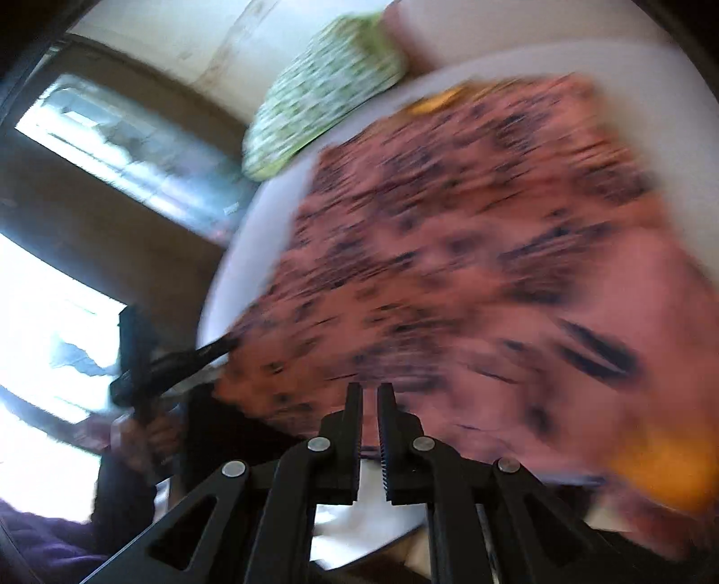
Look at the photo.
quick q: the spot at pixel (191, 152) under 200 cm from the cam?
yes

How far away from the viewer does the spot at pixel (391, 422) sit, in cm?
9.5

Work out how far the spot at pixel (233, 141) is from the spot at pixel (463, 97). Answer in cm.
117.3

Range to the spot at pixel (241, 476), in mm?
64

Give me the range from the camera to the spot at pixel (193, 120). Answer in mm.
854

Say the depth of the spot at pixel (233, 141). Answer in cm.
102.2

